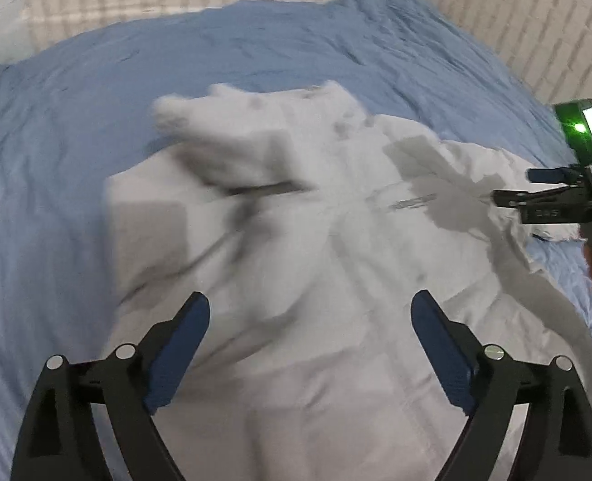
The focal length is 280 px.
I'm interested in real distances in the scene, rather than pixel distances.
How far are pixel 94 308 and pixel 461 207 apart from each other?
44.5 centimetres

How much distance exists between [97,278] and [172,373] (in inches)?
9.31

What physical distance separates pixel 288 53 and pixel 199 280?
578 mm

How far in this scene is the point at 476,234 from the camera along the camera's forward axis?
0.30 metres

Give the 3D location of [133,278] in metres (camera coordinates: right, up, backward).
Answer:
(-0.138, -0.034, -0.208)

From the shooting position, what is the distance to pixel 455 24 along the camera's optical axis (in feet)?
2.76

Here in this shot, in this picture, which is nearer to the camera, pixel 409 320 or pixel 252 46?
pixel 409 320

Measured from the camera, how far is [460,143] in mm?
403

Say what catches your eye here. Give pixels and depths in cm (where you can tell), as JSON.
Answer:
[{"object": "white puffy jacket", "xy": [308, 385], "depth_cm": 19.8}, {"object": "blue bedsheet", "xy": [59, 135]}, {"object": "pale brick wall", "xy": [557, 22]}]

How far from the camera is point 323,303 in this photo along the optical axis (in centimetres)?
23.6

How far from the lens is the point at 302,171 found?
299mm

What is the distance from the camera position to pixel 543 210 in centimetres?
19.2

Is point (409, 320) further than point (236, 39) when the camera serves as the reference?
No

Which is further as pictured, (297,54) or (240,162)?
(297,54)

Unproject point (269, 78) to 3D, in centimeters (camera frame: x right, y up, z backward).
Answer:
(-5.5, 31.2, -47.7)

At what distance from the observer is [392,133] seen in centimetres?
37.9

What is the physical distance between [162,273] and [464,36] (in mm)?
1311

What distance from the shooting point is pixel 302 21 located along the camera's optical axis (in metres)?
0.69
